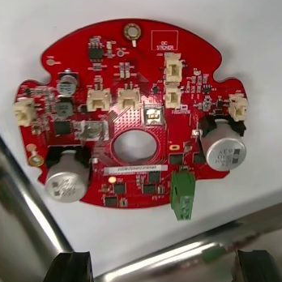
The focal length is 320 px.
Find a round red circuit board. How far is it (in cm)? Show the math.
Position in the image: (133, 116)
Endpoints: (15, 97), (245, 132)
Apparent size = sqrt((245 - 15)^2 + (132 - 97)^2) = 233 px
Actual size: about 9.0 cm
Distance = focal length * actual size / apparent size = 320 * 9.0 / 233 = 12.4 cm
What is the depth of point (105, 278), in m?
0.166
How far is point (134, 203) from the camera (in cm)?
15.2
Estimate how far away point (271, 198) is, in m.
0.165
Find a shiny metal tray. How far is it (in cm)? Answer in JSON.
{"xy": [222, 250], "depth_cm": 16.0}
